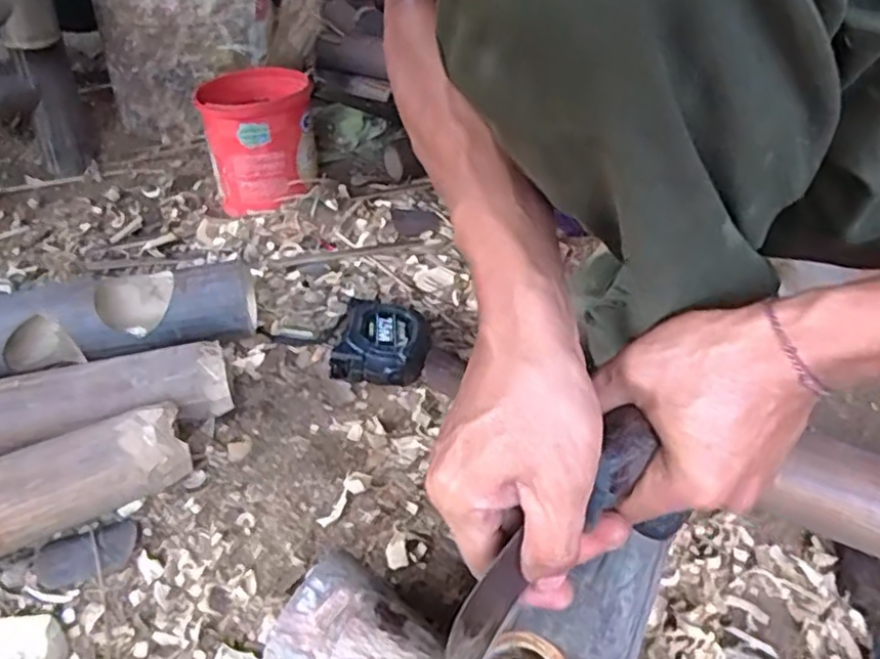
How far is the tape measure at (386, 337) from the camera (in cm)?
62.1
